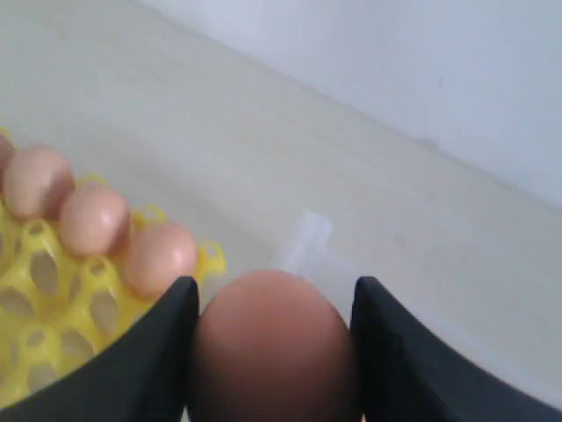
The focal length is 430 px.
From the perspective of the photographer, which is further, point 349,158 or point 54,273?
point 349,158

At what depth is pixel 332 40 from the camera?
43.4 cm

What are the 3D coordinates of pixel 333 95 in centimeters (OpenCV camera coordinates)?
(5.9, -10.7, 47.8)

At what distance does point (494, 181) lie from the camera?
0.441 meters

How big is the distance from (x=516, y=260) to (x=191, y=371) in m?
0.364

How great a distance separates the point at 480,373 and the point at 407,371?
0.012 meters

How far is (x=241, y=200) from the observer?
0.388 m

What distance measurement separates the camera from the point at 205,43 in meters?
0.521

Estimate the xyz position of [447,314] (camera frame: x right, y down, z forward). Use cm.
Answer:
(13.1, 9.6, 34.2)

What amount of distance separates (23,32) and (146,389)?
1.769ft

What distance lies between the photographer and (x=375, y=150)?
0.450 metres

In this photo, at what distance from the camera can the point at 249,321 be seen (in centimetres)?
9.0

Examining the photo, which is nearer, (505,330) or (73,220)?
(73,220)

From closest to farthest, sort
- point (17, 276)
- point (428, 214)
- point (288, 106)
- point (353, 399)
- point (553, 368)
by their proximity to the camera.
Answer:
point (353, 399)
point (17, 276)
point (553, 368)
point (428, 214)
point (288, 106)

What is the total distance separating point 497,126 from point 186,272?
12.47 inches

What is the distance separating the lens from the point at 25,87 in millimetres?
440

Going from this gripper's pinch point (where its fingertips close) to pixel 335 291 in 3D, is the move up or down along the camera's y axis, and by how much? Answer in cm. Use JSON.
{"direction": "down", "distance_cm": 4.6}

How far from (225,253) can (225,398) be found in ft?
0.887

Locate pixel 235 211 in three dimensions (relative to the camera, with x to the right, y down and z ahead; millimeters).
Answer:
(-38, 17, 379)

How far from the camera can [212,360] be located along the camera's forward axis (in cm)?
8.9

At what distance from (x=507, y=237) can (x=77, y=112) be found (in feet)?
1.392

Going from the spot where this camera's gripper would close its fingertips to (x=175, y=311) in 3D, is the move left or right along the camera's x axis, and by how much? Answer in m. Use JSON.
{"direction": "left", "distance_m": 0.022}

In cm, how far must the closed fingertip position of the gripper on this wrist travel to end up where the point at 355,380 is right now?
3.1

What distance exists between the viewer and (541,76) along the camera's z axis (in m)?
0.362

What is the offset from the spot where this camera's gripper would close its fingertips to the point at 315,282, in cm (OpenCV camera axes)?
(2.9, 4.0, 22.5)

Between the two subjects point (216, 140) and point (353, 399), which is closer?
point (353, 399)

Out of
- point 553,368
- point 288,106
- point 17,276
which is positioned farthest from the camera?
point 288,106
